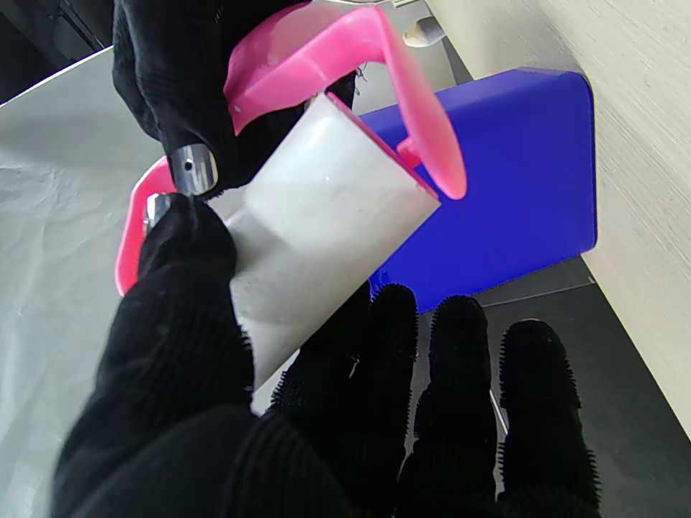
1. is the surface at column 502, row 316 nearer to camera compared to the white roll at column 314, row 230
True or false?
false
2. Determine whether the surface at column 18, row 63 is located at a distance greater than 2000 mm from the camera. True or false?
true
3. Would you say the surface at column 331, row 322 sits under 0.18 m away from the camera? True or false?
true
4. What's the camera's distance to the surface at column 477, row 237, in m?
~0.408 m
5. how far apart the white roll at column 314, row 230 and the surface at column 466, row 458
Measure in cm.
~7.0 cm
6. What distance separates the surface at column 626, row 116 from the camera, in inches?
~12.6 in
